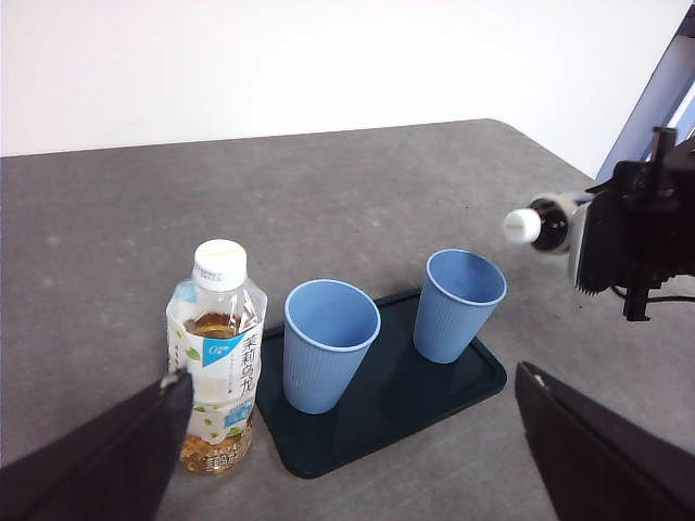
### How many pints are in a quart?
Two pints

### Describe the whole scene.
Two light blue cups stand on a black tray, with a bottle of amber drink with a white cap beside them. At the right, a dark robotic gripper holds another white-capped bottle. Two dark, blurry gripper fingers reach in from the bottom corners.

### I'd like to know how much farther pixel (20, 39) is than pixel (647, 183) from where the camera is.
21.8 centimeters

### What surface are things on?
A dark grey tabletop

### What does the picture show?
A tabletop with two blue cups on a black tray, a bottled drink, and a robotic gripper holding another bottle.

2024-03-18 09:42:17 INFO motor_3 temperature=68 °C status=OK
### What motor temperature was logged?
68 °C

